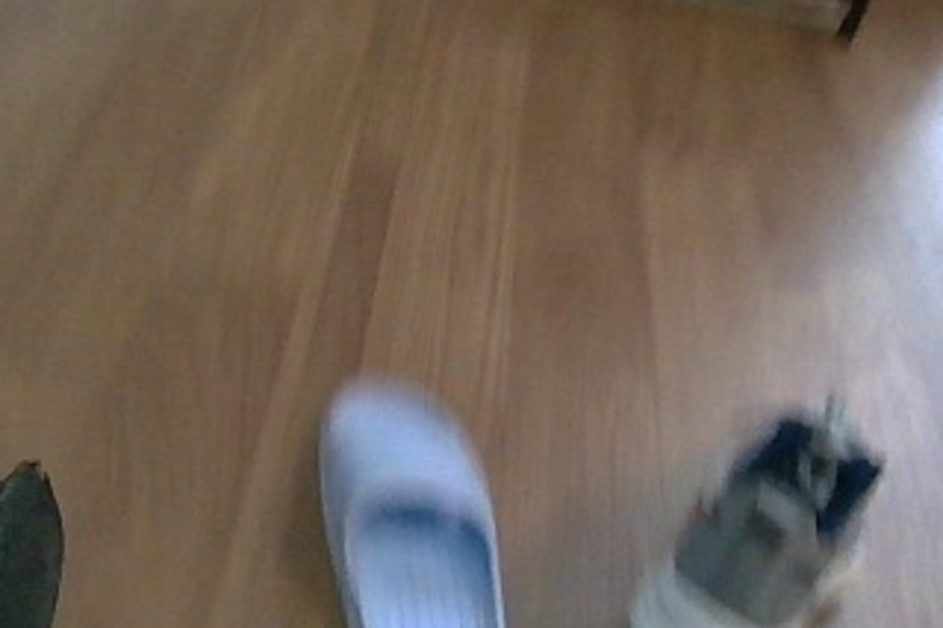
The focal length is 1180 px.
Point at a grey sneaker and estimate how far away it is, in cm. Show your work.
Location: (767, 549)
Edges: (707, 504), (829, 598)
Apparent span = sqrt((829 - 707)**2 + (598 - 504)**2) = 154 px
Actual span ~ 8.0 cm
Depth = focal length * actual span / apparent span = 1180 * 8.0 / 154 = 61.3 cm
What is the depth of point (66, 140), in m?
0.926
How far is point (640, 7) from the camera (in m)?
1.251
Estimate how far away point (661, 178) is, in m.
1.005
